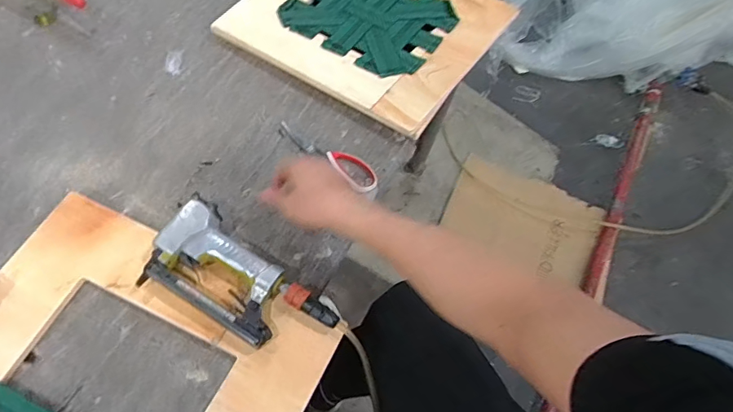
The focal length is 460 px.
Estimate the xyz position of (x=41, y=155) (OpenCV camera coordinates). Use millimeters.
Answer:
(-503, -79, 668)

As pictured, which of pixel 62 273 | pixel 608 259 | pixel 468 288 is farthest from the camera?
pixel 608 259

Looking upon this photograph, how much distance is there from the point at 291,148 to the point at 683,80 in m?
1.491

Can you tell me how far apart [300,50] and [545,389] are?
664mm

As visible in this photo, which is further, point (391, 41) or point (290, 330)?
point (391, 41)

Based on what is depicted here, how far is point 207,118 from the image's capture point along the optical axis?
75.4 centimetres

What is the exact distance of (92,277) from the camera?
1.853 ft

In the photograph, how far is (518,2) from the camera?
1887 mm

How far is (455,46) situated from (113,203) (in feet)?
2.103

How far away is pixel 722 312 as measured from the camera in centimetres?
135.1

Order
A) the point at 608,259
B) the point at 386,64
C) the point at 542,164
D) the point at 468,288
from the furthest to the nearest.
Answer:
1. the point at 542,164
2. the point at 608,259
3. the point at 386,64
4. the point at 468,288

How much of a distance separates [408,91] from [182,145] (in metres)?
0.383

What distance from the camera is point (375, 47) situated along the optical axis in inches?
33.10

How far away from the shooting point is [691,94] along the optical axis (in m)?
1.627

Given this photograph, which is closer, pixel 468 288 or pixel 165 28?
pixel 468 288

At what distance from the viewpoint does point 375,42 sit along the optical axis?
85.1 centimetres

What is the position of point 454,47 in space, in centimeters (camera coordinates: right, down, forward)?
(15.3, -28.2, 87.0)

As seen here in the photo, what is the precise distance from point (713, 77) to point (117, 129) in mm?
1951

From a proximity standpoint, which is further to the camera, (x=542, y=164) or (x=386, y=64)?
(x=542, y=164)

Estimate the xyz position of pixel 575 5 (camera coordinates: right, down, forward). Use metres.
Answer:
(0.726, -0.705, 1.772)

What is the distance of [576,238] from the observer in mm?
1321

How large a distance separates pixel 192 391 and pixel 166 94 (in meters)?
0.500

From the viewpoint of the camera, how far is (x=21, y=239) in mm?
593
